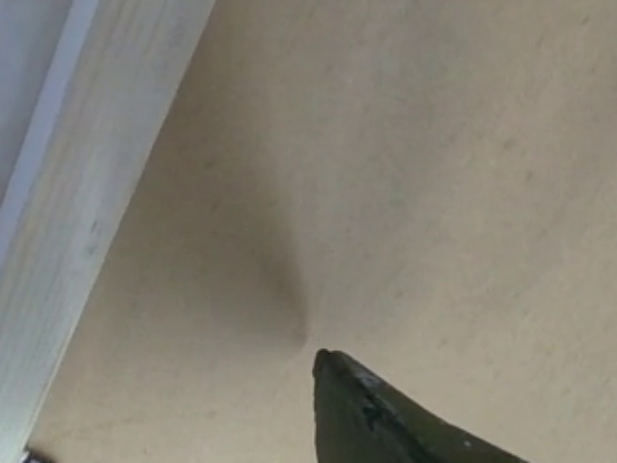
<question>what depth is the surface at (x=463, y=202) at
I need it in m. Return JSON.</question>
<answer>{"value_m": 0.163}</answer>
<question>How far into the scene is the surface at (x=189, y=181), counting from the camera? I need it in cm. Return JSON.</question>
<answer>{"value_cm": 14.4}</answer>
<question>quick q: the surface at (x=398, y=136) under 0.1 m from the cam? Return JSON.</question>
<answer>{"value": false}</answer>
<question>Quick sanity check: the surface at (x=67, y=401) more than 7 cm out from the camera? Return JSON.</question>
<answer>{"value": true}</answer>
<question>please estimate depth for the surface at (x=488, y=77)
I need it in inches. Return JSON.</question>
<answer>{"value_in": 6.0}</answer>
